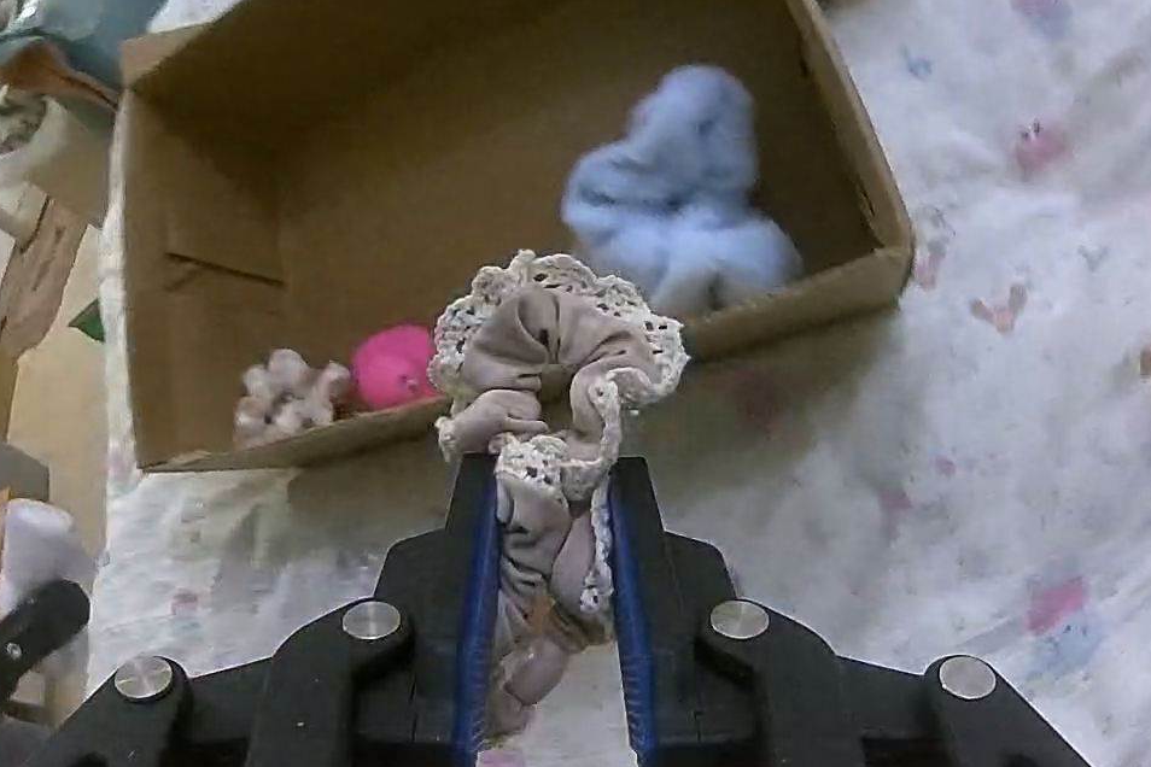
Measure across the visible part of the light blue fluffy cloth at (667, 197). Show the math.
Real span: about 6.7 cm
Edges: (568, 227), (756, 171)
Span in the image = sqrt((756 - 568)^2 + (227 - 171)^2) = 196 px
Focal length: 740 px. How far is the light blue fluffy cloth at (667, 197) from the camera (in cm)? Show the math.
Depth = focal length * real span / span in the image = 740 * 6.7 / 196 = 25.3 cm
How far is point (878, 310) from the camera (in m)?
0.236
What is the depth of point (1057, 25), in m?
0.245
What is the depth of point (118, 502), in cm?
39.9
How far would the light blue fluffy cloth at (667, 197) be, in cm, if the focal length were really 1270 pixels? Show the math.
Depth = focal length * real span / span in the image = 1270 * 6.7 / 196 = 43.4 cm
